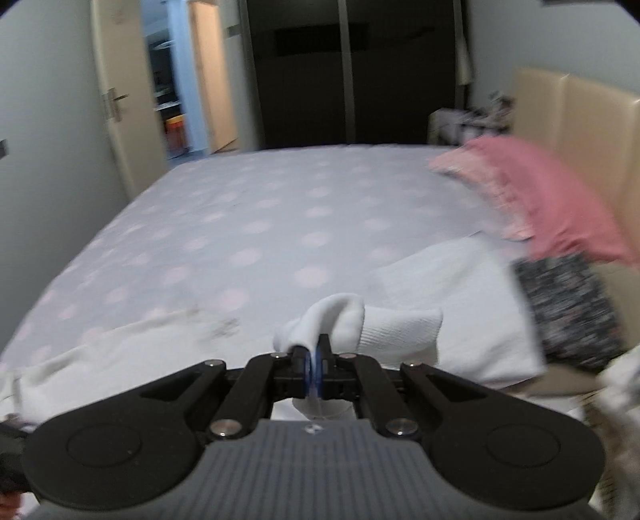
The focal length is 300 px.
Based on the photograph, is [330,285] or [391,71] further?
[391,71]

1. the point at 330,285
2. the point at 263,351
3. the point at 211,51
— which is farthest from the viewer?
the point at 211,51

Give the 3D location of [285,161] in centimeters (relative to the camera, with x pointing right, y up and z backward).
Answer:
(-14.5, 48.5, -127.2)

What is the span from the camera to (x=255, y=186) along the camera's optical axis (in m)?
1.05

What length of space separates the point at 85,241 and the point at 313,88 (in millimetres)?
1970

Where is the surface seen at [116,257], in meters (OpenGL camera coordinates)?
(-0.611, 0.036, -0.754)

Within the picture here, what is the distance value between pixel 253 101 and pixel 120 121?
1.04 m

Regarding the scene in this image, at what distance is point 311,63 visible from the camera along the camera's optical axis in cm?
185.1

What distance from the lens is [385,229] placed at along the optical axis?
2.482 ft

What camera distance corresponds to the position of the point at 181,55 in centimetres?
256.2

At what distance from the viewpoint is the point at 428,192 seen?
93.8cm

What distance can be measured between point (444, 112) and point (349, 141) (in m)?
0.81

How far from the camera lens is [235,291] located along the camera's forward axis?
1.970 feet

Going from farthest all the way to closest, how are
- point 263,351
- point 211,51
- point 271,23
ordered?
point 211,51, point 271,23, point 263,351

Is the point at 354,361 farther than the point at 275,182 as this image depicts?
No

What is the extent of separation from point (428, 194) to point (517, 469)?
989 mm

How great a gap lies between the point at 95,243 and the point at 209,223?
18.30 inches

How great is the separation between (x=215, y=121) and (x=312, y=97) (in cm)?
188.9

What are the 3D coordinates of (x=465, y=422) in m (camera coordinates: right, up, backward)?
(0.033, -0.035, -0.055)

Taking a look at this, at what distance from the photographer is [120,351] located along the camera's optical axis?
47.3 cm

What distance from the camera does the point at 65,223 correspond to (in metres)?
1.33

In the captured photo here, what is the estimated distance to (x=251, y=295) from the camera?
59.2 cm
